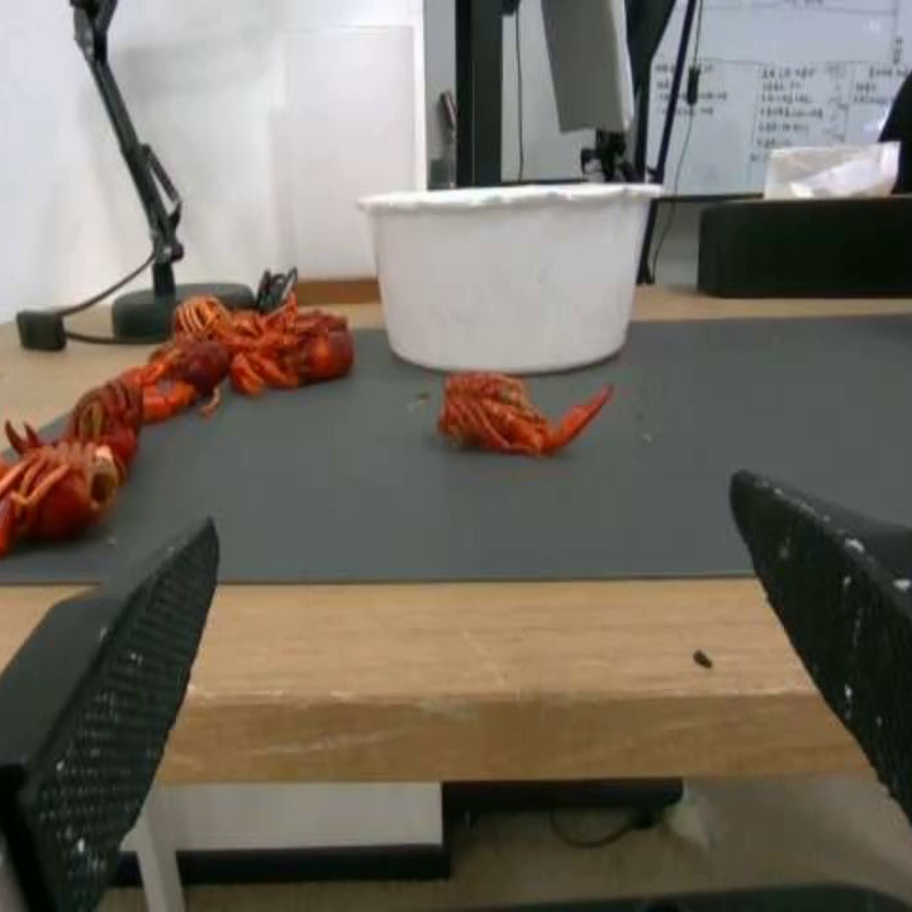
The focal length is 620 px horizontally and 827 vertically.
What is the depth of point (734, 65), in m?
2.236
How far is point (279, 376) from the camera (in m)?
0.412
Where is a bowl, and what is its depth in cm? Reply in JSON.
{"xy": [508, 272], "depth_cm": 38.7}
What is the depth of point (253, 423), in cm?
35.6
